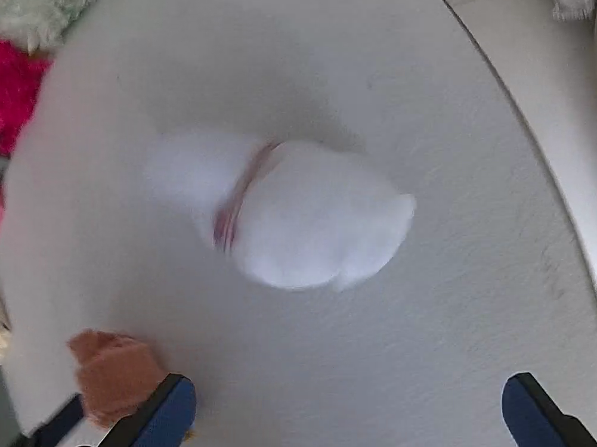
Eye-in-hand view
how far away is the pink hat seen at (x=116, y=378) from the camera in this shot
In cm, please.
About 16.6cm from the camera.
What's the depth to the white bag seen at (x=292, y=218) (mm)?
Roughly 202mm from the viewpoint.
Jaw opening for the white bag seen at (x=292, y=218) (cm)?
Around 8.5cm, I'd say.
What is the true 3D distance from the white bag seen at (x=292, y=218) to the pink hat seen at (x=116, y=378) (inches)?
Close to 5.3in.
